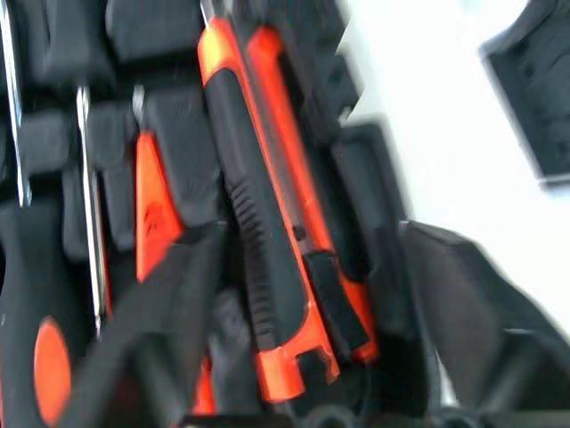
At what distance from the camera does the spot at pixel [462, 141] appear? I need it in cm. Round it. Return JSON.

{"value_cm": 15}

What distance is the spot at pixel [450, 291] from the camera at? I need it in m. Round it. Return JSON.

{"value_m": 0.08}

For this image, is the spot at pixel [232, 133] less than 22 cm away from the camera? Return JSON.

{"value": true}

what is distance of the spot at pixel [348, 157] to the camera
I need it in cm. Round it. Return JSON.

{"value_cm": 11}

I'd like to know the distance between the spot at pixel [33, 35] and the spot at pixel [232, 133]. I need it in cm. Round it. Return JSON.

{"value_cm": 9}

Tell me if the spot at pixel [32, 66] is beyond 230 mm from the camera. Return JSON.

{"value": false}

